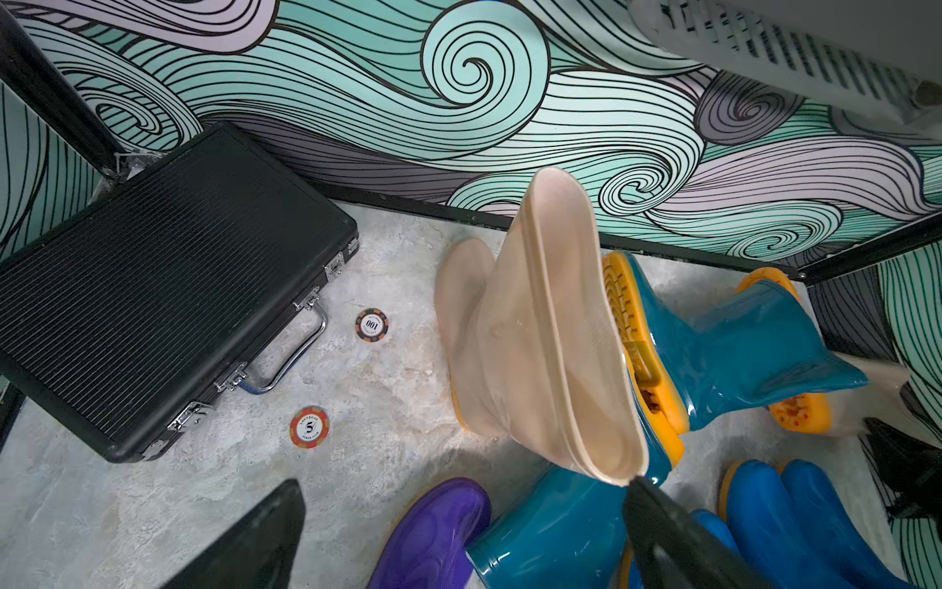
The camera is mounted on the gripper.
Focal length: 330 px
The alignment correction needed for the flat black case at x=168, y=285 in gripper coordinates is 294 mm to the left and 47 mm down.
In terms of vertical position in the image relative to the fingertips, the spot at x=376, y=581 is further down.
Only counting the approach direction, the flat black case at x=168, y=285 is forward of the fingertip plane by 236 mm.
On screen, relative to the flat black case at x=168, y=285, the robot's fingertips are lower.
